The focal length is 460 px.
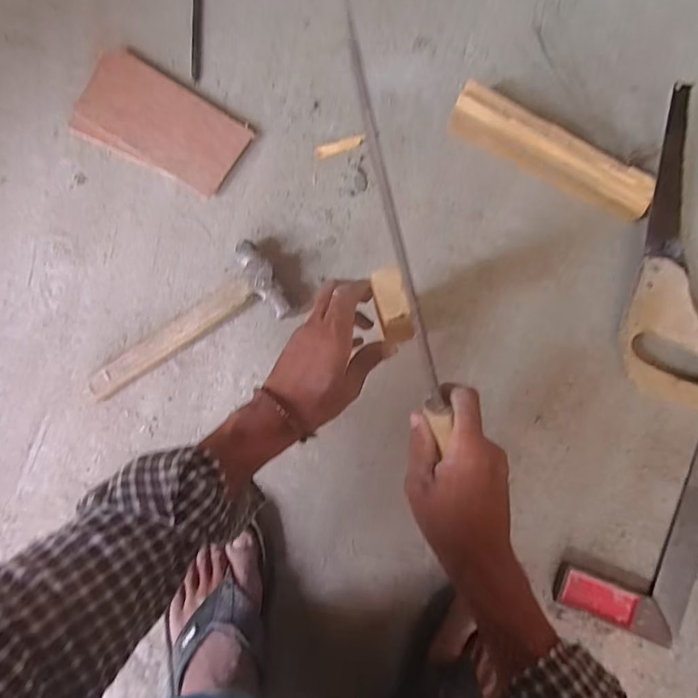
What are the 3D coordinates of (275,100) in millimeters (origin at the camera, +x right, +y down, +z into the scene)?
(-86, -291, 529)

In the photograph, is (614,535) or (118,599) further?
(614,535)

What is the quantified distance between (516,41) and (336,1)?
215 millimetres

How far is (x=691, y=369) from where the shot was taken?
1.575 ft

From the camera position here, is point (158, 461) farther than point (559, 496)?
No

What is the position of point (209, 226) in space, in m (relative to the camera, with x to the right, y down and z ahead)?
(-0.160, -0.142, 0.525)

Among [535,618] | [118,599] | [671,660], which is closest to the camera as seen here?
[118,599]

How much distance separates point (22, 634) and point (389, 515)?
0.33m

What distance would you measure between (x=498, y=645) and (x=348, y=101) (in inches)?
21.12

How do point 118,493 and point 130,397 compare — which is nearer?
point 118,493

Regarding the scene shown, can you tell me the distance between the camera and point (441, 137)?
51.7cm

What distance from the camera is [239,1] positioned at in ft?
1.75

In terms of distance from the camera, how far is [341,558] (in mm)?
507

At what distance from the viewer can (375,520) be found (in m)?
0.50

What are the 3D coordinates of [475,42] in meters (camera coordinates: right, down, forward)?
(0.146, -0.354, 0.519)

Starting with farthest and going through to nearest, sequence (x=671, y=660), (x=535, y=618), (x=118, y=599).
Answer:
(x=671, y=660) → (x=535, y=618) → (x=118, y=599)

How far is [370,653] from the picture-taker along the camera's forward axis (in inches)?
19.65

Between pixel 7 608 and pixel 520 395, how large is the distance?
0.46 meters

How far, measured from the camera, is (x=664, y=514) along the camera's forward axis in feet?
1.59

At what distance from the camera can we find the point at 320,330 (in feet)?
1.23

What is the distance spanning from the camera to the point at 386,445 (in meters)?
0.51

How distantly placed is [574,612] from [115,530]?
1.477 ft

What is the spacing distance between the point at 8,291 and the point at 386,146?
469 mm
